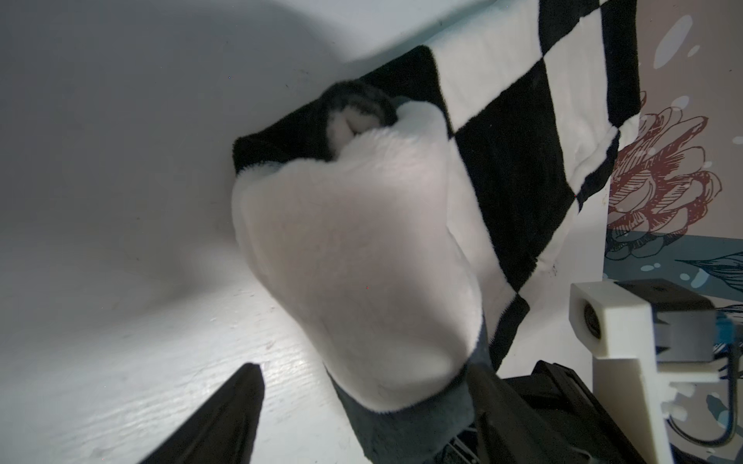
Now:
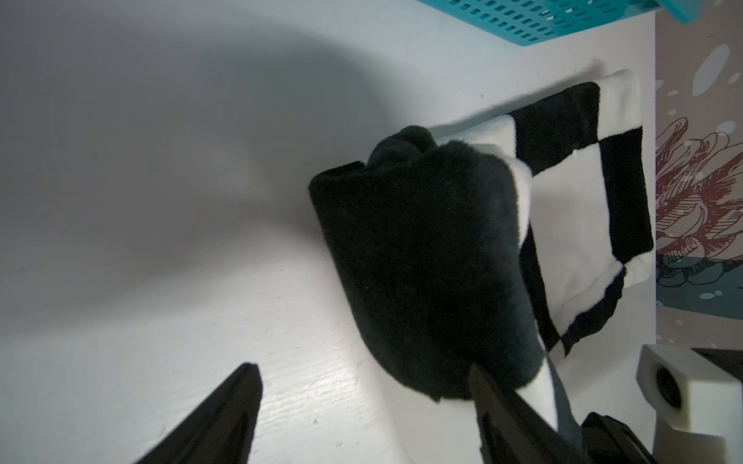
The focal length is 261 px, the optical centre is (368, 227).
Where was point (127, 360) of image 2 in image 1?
out of view
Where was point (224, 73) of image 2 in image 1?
out of view
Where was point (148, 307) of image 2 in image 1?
out of view
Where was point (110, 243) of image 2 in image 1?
out of view
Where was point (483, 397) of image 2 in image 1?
on the gripper
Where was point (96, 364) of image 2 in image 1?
out of view
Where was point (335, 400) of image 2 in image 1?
hidden
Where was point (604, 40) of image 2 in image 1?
out of view
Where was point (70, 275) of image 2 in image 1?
out of view
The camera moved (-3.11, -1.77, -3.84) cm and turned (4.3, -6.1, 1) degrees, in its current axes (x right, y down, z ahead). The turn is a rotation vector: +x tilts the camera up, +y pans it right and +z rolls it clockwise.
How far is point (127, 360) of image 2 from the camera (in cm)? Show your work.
Same point in image 1: out of view, so can't triangulate
Depth by eye ≈ 12.2 cm
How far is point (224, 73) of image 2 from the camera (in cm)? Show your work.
Same point in image 1: out of view, so can't triangulate
Depth by eye ≈ 13.8 cm
